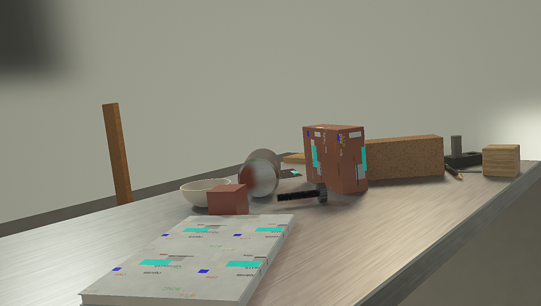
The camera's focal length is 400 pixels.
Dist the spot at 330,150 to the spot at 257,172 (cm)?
12.0 cm
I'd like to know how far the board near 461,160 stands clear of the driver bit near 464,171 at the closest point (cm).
2.8 cm
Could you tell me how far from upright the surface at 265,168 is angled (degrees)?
0°
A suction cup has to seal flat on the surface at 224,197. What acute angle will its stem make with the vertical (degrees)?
90°
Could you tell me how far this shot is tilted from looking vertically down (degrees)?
82°
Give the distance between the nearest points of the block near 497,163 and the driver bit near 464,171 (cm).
0.6 cm
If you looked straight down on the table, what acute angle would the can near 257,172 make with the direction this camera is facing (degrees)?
4°
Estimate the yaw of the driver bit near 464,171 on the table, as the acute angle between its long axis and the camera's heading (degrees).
58°
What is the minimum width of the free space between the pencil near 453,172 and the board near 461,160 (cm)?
0.4 cm
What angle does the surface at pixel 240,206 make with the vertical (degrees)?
0°
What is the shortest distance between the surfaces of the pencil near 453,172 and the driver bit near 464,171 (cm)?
0.6 cm
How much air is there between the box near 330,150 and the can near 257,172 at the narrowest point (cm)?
4.5 cm
